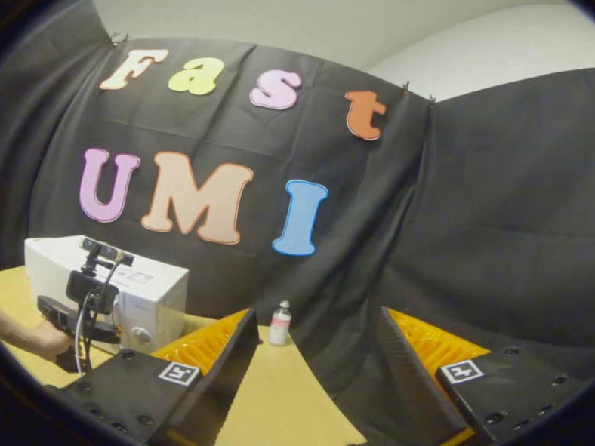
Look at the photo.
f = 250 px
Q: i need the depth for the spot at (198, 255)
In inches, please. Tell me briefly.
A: Maybe 32.1 inches.
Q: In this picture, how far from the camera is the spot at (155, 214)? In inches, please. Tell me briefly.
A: 30.2 inches or so.
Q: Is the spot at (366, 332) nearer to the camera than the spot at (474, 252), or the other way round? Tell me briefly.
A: Looks like the spot at (474, 252).
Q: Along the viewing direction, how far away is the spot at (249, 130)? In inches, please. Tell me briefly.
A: Around 32.5 inches.
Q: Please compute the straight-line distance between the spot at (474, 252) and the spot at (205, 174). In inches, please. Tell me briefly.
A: Looks like 37.6 inches.
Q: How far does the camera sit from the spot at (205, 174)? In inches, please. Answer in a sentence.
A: I'd estimate 31.6 inches.
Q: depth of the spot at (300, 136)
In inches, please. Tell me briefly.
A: Maybe 33.8 inches.
